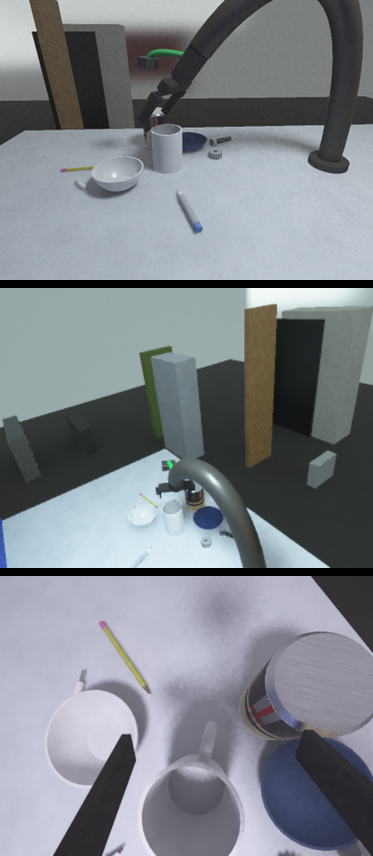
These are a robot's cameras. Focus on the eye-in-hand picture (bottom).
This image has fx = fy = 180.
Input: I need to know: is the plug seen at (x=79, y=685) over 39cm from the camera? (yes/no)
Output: no
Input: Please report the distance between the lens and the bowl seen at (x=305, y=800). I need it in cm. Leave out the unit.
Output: 20.5
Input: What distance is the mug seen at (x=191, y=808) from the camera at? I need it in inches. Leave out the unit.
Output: 8.5
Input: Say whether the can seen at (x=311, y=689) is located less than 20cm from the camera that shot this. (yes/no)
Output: yes
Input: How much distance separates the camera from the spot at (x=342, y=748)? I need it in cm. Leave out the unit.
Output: 19.2
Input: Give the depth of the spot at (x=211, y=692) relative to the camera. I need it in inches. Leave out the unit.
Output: 9.4
